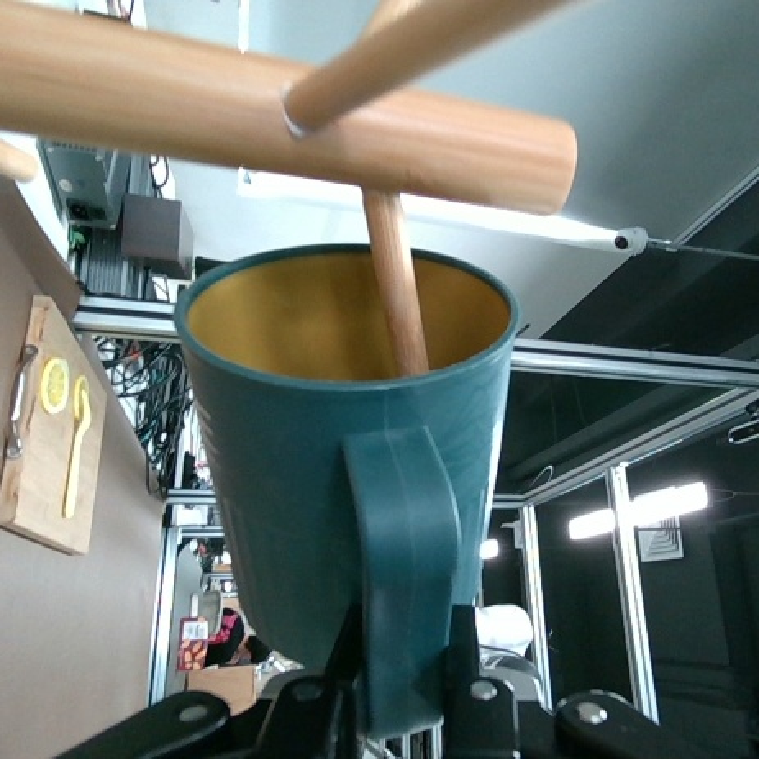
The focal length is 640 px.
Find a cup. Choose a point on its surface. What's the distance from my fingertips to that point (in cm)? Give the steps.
Where the fingertips would meet: at (411, 640), depth ≈ 16.4 cm
Cup: at (353, 468), depth ≈ 11.7 cm
Ahead = object depth - fingertip depth = 11.7 - 16.4 = -4.7 cm
Right of the fingertips ≈ -0.8 cm
Down from the fingertips ≈ -5.0 cm
Straight-line distance = √(ahead² + right² + down²) = √((-4.7)² + (-0.8)² + (-5.0)²) = 6.9 cm
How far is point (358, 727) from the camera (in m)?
0.131
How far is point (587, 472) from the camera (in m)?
1.766
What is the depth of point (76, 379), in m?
0.776
